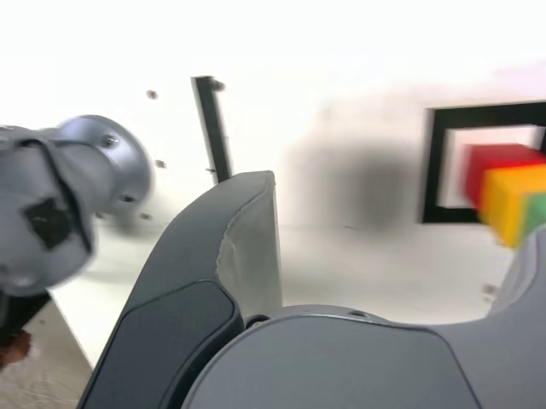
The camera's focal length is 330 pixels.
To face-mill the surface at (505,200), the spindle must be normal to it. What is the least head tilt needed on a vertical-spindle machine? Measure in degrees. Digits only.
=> 87
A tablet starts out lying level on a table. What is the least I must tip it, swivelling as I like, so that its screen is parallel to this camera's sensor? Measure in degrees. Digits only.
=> 31
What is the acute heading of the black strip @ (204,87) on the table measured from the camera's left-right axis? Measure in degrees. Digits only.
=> 83
